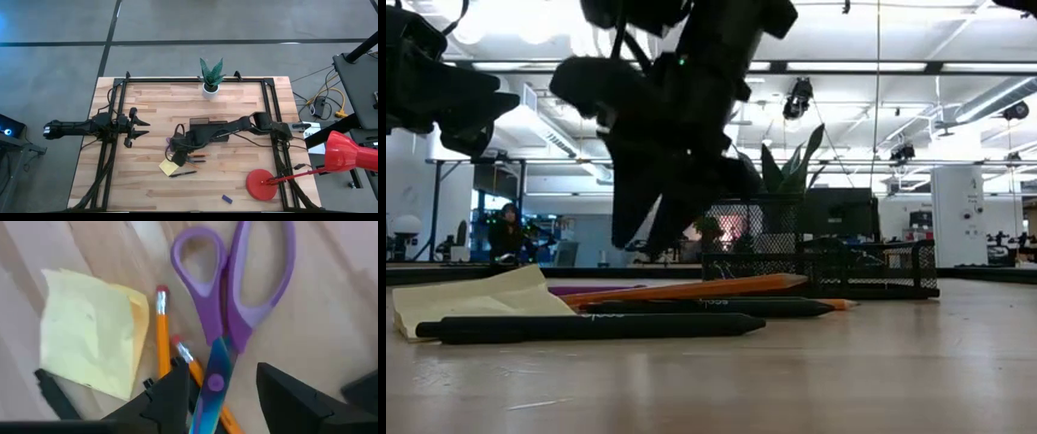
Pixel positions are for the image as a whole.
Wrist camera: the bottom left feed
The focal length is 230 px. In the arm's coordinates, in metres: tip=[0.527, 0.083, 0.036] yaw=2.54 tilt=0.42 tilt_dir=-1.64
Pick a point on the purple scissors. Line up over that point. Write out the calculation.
Purple scissors: pixel (228, 303)
Where the gripper would land: (233, 367)
Error right in the image ≈ -0.003 m
Error up in the image ≈ 0.038 m
Image right, in the arm's axes = (cos(yaw), sin(yaw)) = (cos(2.54), sin(2.54)) = (-0.824, 0.566)
Image up, in the arm's axes = (-sin(yaw), cos(yaw)) = (-0.566, -0.824)
Move = error right × image right + error up × image up = -0.003 × (-0.824, 0.566) + 0.038 × (-0.566, -0.824) = (-0.019, -0.033) m
Goal = tip + move = (0.527, 0.083) + (-0.019, -0.033) = (0.508, 0.050) m
Distance to move = √((-0.019)² + (-0.033)²) = 0.038 m
Lined up already (within 0.02 m)? 0.038 ≥ 0.02, so no
